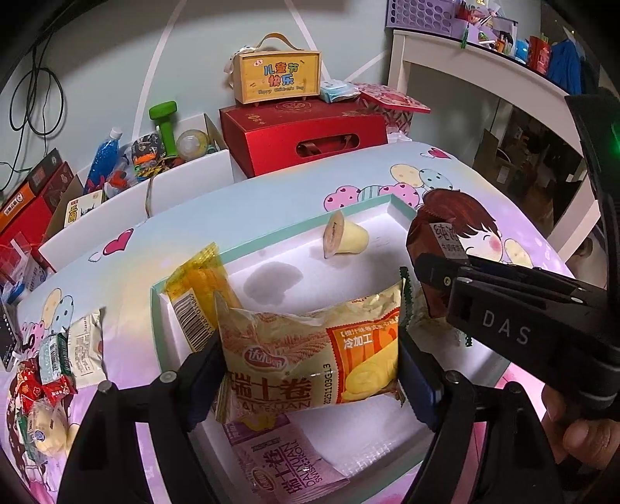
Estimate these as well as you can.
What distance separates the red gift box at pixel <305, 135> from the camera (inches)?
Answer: 16.3 in
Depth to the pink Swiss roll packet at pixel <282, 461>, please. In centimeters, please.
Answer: 10.7 cm
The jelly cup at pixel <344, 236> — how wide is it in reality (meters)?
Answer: 0.046 m
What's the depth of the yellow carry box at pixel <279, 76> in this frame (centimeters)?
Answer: 43.1 cm
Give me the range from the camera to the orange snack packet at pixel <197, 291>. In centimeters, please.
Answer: 16.4 cm
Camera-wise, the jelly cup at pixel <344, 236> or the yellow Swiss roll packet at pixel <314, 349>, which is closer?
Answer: the yellow Swiss roll packet
